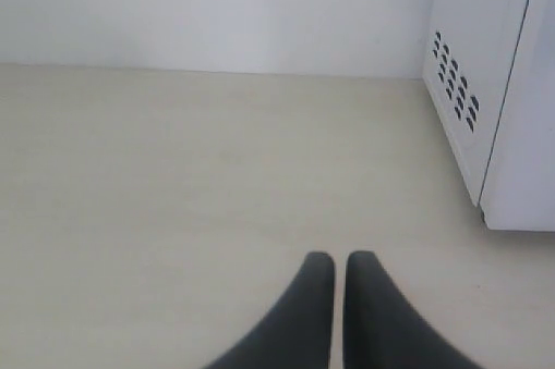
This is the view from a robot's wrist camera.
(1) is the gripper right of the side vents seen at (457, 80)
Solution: No.
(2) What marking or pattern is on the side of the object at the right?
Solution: It has rows of small, dark, slanted oval slots.
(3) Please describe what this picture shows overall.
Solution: A mostly empty, pale beige surface stretches across the view, with a whitish wall behind it. A white, box-like unit stands on the right, with small openings in its side. Two dark gripper fingers reach in from the bottom.
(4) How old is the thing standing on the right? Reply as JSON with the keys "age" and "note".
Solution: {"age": null, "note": "The photo can't show how old it is."}
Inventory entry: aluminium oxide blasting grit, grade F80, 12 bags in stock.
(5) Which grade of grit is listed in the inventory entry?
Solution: The listed grade is F80.
